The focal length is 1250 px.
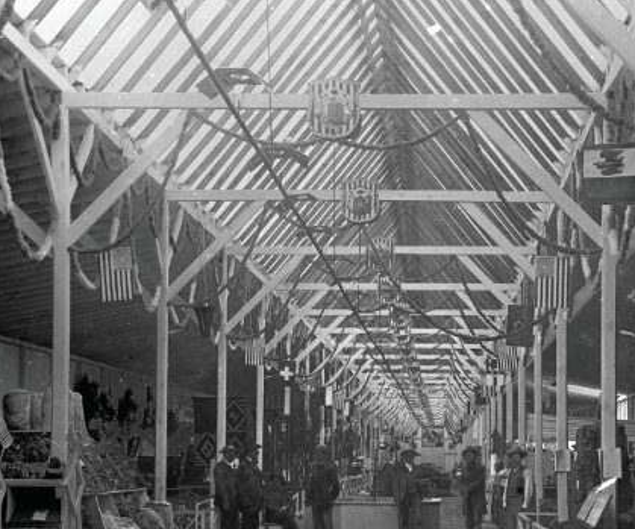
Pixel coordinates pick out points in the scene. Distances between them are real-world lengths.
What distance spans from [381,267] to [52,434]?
26.3 feet

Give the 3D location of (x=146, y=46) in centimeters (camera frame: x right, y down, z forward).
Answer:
(-192, -245, 1412)

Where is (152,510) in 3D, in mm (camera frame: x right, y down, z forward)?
(-2159, 3211, 16334)

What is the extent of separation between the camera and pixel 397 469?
69.1ft

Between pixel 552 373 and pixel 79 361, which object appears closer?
pixel 79 361

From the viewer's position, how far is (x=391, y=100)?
12.7 metres

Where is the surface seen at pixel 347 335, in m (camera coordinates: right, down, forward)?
(0.94, 2.21, 38.55)

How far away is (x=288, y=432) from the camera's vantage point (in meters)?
29.3

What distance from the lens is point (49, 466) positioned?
39.6 ft

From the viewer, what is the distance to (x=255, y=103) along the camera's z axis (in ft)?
42.8

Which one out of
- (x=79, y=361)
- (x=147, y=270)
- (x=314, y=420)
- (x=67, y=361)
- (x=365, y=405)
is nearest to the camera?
(x=67, y=361)

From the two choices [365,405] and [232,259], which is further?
[365,405]

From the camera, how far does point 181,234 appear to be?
19299mm

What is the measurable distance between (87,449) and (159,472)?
220 cm

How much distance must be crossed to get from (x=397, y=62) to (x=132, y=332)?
11.1 meters

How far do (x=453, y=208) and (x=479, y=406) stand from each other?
24570 mm

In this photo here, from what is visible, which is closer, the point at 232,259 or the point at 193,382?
the point at 232,259

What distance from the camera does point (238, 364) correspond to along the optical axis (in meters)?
34.4

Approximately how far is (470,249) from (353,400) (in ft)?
93.7

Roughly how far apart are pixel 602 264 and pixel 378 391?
46856 mm

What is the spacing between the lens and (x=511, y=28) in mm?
13567

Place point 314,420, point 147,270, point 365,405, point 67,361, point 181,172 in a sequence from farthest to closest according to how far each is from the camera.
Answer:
point 365,405 > point 314,420 > point 147,270 > point 181,172 > point 67,361

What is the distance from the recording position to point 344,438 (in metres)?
44.3
